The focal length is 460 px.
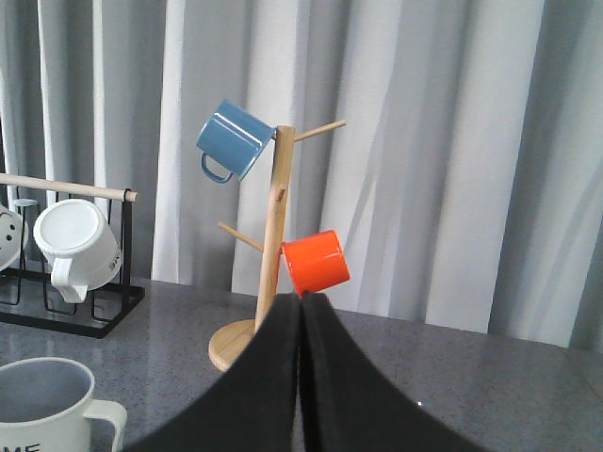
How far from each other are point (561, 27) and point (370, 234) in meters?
0.373

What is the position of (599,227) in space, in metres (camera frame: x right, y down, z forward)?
(0.424, 0.017, 0.659)

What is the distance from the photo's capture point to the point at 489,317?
28.46 inches

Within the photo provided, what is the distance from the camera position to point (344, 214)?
0.702 meters

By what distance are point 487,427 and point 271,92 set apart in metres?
0.506

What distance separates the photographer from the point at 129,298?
69.2cm

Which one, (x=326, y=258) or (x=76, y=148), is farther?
(x=76, y=148)

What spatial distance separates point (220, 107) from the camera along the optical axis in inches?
20.19

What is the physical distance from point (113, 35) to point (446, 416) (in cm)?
67.3

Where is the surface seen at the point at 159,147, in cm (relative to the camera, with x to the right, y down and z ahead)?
(-21.7, -10.6, 72.7)

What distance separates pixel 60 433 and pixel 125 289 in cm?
34.5

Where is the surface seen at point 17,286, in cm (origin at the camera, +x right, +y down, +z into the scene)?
(-40.3, 10.3, 67.2)

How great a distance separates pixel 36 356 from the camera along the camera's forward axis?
53.4cm

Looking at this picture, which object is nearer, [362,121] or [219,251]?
[362,121]

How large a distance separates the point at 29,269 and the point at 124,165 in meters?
0.218

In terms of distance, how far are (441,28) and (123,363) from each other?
1.930ft

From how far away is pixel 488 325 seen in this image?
0.727m

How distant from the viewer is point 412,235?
713 millimetres

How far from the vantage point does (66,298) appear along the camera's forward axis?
1.826 feet

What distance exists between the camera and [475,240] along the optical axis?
67.6 centimetres

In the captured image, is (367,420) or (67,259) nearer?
(367,420)

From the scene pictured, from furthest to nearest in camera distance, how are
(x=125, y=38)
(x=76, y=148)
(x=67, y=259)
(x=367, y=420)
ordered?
(x=76, y=148) → (x=125, y=38) → (x=67, y=259) → (x=367, y=420)

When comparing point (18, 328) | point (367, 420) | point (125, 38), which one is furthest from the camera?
point (125, 38)
